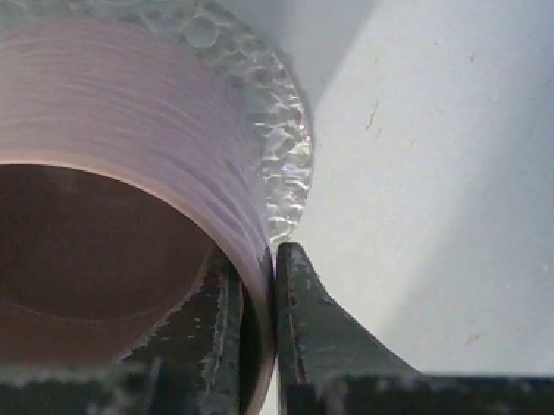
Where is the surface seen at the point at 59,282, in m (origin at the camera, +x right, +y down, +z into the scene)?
(-0.062, 0.021, 0.180)

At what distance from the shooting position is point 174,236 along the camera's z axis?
18.7cm

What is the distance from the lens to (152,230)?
7.37 inches

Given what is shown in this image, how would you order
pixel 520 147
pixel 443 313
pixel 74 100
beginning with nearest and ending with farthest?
pixel 74 100 < pixel 520 147 < pixel 443 313

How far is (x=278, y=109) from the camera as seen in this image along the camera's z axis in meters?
0.202

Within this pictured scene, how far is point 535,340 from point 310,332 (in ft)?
0.662

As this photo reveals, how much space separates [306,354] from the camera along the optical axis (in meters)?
0.083

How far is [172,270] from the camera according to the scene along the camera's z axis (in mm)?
185

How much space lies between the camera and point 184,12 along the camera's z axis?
18.4 centimetres

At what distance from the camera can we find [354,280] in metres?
0.234

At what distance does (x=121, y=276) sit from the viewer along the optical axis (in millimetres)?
185

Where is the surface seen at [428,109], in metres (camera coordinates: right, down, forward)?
(0.051, -0.033, 0.212)

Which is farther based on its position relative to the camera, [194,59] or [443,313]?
[443,313]

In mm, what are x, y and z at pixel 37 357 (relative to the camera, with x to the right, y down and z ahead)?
(-63, 39, 165)

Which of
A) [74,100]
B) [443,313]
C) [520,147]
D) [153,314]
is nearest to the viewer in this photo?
[74,100]

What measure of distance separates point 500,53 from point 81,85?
0.467 ft

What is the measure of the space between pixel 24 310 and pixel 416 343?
0.149 m

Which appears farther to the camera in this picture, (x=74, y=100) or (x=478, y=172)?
(x=478, y=172)

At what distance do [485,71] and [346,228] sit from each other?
7.1 centimetres

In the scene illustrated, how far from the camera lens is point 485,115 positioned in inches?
8.55

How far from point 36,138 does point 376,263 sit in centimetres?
15.2

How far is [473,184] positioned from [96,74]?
0.144 metres

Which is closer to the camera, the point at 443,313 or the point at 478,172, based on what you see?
the point at 478,172
